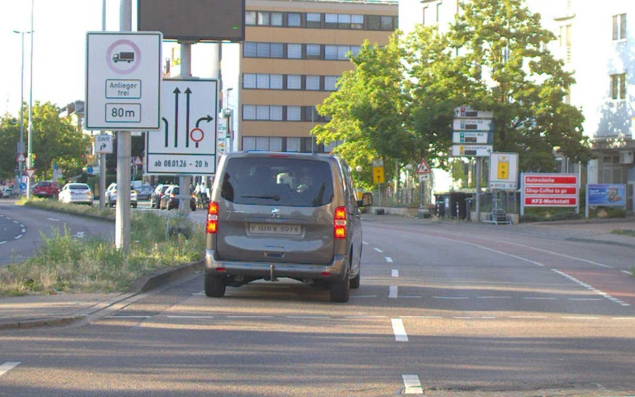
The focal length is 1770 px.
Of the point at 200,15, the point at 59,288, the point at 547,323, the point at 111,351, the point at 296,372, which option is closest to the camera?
the point at 296,372

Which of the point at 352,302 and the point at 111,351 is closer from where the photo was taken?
the point at 111,351

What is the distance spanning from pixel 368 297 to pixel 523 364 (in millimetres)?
9642

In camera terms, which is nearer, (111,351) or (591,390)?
(591,390)

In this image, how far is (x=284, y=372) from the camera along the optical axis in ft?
48.2

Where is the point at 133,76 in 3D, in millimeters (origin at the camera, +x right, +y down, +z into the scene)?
(-3002, -1982, 28917)

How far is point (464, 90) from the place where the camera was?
7957cm

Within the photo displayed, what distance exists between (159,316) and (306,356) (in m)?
4.55

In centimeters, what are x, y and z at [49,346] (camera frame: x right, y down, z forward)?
(-247, 136, 1635)

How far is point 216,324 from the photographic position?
19434 mm

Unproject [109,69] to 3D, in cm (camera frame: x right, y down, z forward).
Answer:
(-338, -209, 2889)

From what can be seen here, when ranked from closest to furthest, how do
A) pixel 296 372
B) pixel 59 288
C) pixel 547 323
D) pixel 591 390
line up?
pixel 591 390 → pixel 296 372 → pixel 547 323 → pixel 59 288

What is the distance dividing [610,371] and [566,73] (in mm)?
65754

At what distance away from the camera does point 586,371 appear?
15.2 meters

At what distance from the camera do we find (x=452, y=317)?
21964 millimetres

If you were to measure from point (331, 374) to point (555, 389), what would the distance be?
1.88 meters

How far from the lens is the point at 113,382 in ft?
45.3

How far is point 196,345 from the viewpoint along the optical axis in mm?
16854

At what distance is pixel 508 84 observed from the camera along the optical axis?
7957cm

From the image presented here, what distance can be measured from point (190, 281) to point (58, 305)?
17.1 ft

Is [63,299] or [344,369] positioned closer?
[344,369]

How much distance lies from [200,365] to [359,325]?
4.96 meters

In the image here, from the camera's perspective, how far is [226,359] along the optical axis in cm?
1574
